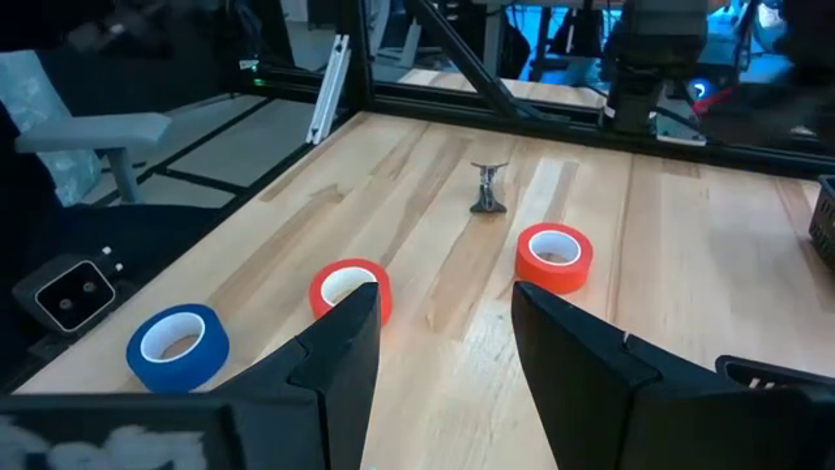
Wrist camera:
Q: how much distance between gripper fingers and the blue tape roll seen at <175, 374>
Answer in a sentence.
A: The gap is 247 mm.
